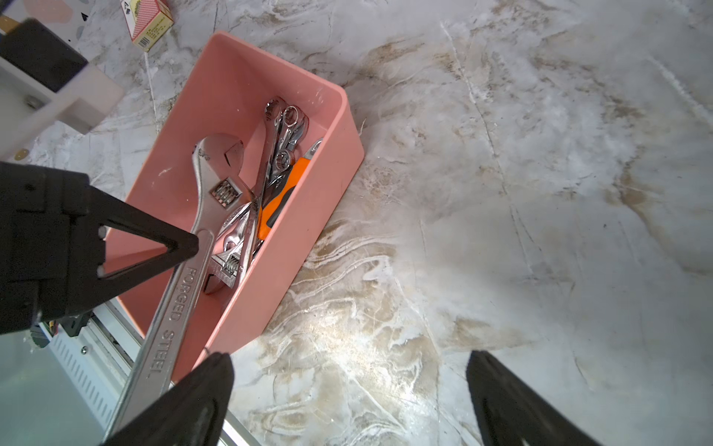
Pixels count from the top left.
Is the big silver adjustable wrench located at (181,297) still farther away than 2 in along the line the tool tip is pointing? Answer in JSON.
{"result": true}

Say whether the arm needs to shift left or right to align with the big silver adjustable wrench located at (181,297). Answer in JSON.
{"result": "left"}

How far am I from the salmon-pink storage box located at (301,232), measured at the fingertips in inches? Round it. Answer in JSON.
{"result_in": 5}

